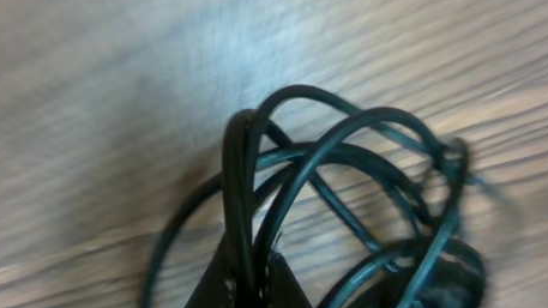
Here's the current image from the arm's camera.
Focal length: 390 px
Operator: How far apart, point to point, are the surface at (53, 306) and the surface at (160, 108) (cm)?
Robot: roughly 9.4 cm
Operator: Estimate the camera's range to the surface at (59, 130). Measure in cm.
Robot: roughly 15.8 cm
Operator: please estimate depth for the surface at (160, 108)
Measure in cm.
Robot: roughly 16.4 cm
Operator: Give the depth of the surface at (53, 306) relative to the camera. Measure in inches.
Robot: roughly 6.4 in
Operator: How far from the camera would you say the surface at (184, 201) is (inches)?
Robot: roughly 6.6 in
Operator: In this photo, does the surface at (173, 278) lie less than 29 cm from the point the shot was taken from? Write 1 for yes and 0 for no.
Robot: 1
